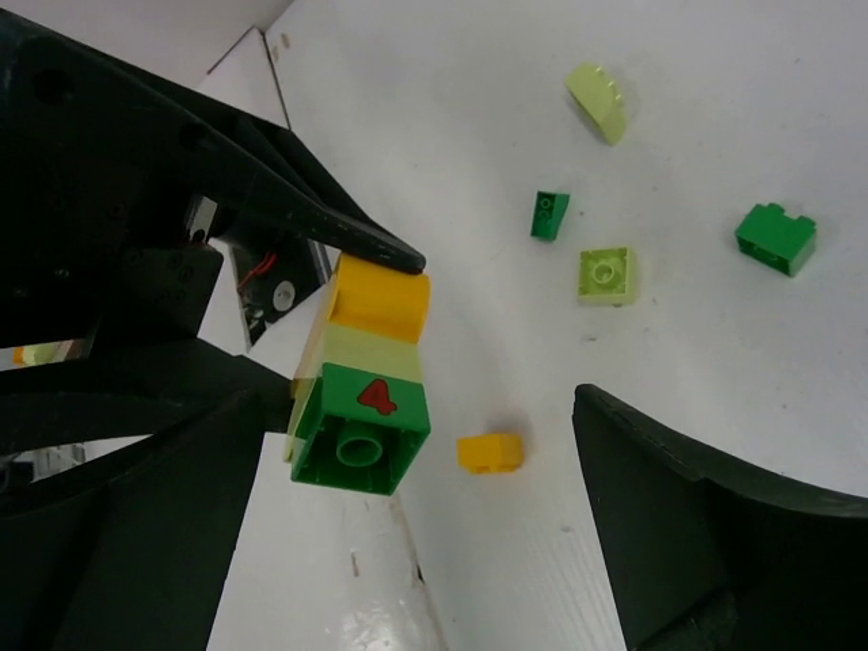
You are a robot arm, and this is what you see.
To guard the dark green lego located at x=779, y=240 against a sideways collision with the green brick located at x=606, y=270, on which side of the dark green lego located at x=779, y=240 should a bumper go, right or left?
left

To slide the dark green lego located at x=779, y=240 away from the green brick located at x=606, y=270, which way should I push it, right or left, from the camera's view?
right

